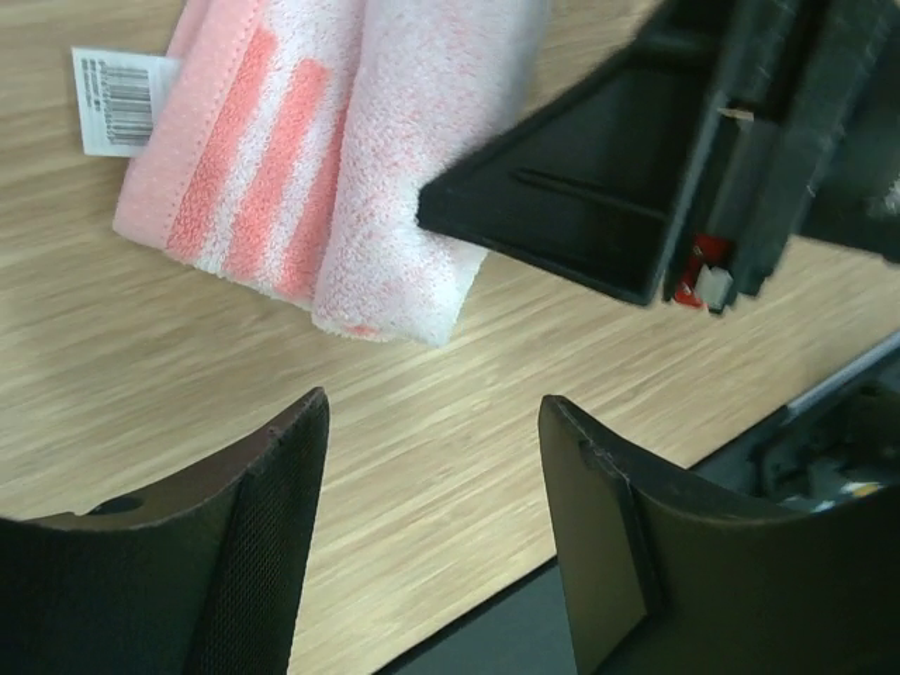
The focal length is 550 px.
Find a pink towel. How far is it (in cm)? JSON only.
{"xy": [311, 116], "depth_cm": 18.1}
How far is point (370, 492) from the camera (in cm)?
23.6
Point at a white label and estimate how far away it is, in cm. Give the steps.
Pixel: (123, 87)
Edge pixels: (117, 156), (126, 52)
Size in pixels = √((126 − 117)² + (156 − 52)²) = 104 px
True size ≈ 3.2 cm
Distance = focal length × true size ÷ size in pixels = 550 × 3.2 ÷ 104 = 16.9 cm
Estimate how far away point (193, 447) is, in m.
0.202
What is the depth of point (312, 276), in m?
0.190
